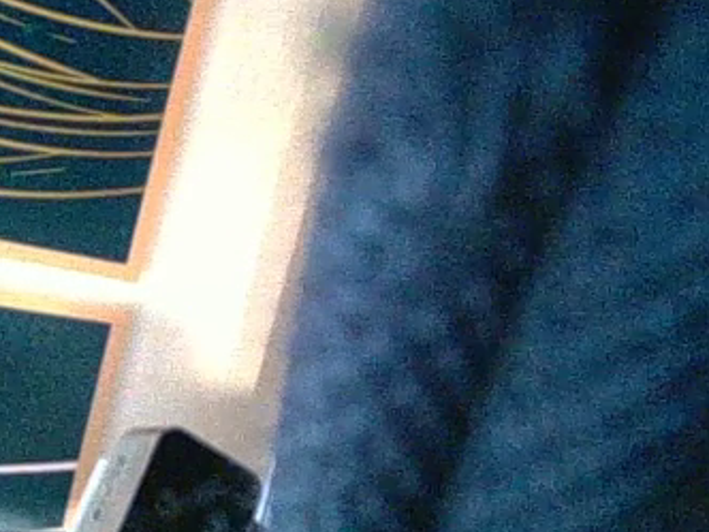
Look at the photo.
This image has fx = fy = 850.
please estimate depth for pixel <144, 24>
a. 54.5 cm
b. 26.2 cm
a
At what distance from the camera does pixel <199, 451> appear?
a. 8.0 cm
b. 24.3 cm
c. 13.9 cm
b
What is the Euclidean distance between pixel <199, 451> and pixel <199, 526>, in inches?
0.8 in
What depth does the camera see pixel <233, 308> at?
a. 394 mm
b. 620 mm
b
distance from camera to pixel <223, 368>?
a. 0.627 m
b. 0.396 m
a
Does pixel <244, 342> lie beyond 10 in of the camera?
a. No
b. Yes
b
